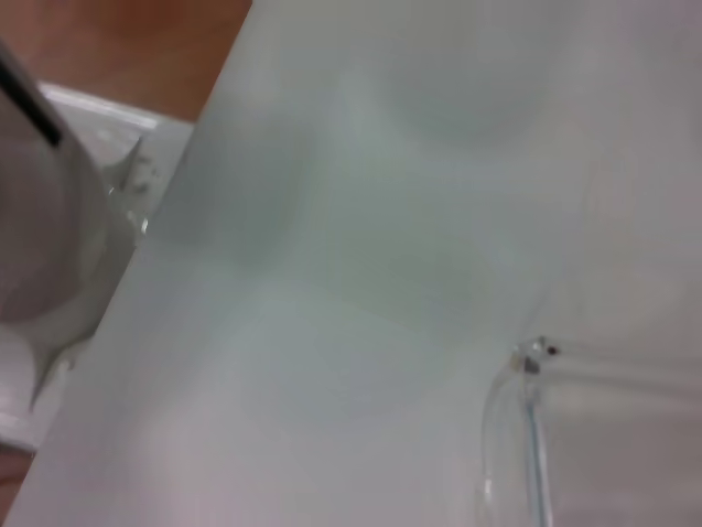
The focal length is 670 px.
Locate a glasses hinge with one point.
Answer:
[533,358]

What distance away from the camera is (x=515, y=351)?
0.804 ft

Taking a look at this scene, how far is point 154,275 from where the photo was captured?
9.62 inches

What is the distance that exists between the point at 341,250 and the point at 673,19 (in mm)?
173

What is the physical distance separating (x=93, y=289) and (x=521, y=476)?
1.869 feet

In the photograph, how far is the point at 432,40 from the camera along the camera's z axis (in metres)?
0.276

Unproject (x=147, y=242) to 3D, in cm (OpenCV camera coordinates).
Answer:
(-7.5, -0.8, 24.8)

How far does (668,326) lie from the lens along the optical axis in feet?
0.822

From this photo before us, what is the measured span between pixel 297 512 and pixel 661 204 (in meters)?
0.179

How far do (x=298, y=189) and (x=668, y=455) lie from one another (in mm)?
166

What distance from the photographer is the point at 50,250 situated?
619 millimetres

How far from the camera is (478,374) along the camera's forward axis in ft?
0.794

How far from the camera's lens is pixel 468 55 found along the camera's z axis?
27.5cm

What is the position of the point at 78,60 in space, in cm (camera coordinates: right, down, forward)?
(-41.4, -30.9, 103.0)

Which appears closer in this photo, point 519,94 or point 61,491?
point 61,491

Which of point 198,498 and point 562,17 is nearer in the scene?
point 198,498

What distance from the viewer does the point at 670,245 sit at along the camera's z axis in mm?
258
